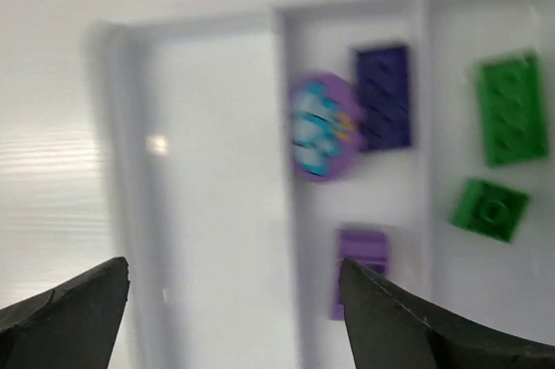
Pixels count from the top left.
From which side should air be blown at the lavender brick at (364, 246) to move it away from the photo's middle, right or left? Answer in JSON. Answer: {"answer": "left"}
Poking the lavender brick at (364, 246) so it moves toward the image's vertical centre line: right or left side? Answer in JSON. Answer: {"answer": "right"}
